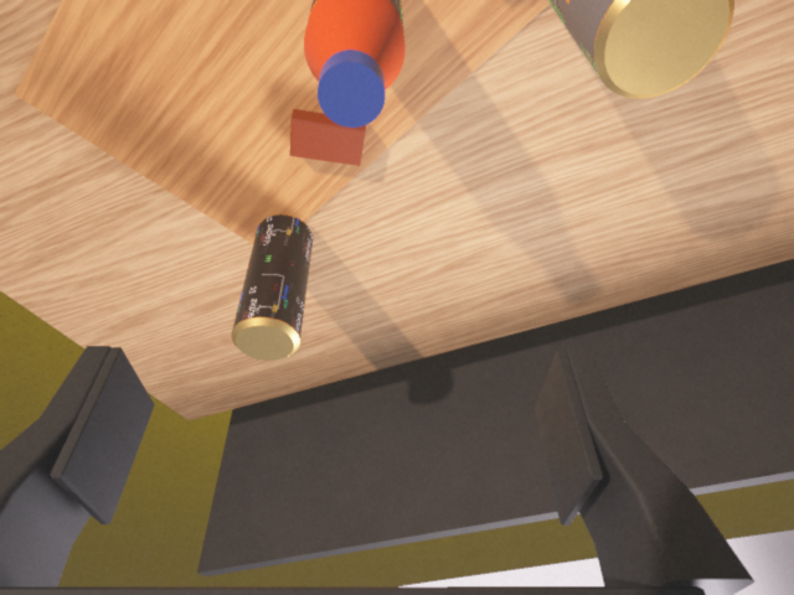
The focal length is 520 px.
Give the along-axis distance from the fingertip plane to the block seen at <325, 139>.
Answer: 30.2 cm.
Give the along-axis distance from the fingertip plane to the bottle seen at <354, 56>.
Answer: 16.0 cm.
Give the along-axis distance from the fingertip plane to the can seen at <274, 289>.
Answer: 22.1 cm.
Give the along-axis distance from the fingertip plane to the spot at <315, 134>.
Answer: 30.2 cm.
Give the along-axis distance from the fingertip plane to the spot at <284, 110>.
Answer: 31.9 cm.
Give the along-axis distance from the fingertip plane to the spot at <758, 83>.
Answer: 32.8 cm.
